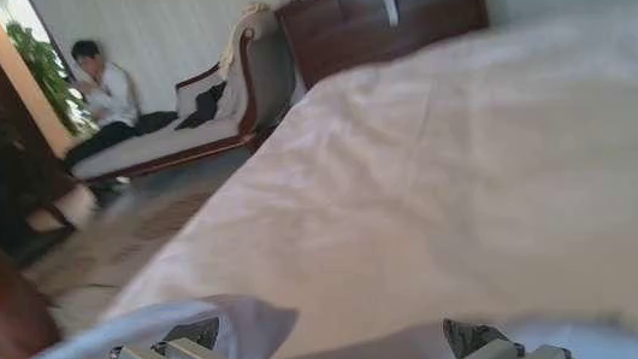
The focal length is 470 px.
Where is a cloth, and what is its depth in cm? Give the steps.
Location: (114, 131)
Endpoints: (64, 160), (129, 126)
Size in the image = √((129 − 64)² + (160 − 126)²) = 73 px
Physical size ≈ 56.6 cm
Depth = focal length × physical size / size in the image = 470 × 56.6 / 73 = 364.4 cm
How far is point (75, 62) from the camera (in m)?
4.022
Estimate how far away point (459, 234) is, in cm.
50.0
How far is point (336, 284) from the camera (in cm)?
49.5
